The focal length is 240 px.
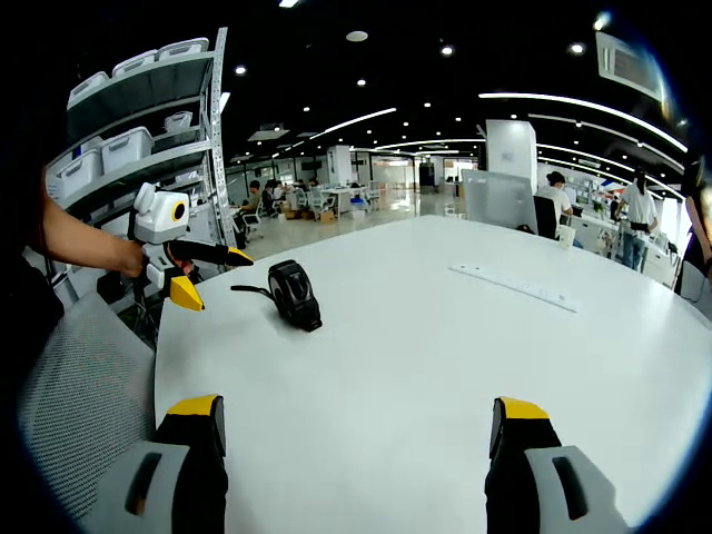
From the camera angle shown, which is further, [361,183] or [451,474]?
[361,183]

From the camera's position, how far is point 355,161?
5.233 m

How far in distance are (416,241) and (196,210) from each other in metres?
1.121

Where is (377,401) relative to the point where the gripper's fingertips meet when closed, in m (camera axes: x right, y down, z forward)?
(0.015, 0.051, 0.083)

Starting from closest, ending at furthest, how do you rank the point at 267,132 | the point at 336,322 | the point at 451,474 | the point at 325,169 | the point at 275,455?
1. the point at 451,474
2. the point at 275,455
3. the point at 336,322
4. the point at 267,132
5. the point at 325,169

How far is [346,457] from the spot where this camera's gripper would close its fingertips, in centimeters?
8.5

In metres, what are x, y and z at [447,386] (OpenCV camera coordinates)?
(0.091, 0.104, 0.212)

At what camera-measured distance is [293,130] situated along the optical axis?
4584 mm

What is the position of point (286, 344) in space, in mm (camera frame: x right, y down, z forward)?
(-96, 80, 300)

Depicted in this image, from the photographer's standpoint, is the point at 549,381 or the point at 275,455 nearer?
the point at 275,455

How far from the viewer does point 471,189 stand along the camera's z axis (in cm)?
102.5

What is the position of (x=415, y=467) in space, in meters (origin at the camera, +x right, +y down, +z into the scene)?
(0.045, 0.143, 0.140)

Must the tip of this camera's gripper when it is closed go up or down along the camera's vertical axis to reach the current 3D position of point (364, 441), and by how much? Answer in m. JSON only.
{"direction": "down", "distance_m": 0.071}

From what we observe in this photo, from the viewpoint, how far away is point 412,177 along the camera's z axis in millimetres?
5079

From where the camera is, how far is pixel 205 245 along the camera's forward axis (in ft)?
0.951

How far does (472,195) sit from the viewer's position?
1031 mm

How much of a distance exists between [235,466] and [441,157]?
19.893 ft

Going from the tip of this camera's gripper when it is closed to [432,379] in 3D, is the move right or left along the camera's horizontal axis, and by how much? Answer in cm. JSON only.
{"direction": "right", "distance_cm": 7.3}

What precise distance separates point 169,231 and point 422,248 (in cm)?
57.3

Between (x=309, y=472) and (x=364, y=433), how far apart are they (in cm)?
5.9

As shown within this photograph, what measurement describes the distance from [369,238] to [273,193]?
531.4 centimetres

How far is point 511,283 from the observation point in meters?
0.393

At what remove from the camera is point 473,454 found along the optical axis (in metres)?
0.139

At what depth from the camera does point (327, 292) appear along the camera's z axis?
429 millimetres

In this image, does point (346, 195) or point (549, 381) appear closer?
point (549, 381)

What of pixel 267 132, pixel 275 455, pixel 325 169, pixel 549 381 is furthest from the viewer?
pixel 325 169

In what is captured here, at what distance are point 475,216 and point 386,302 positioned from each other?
947 mm
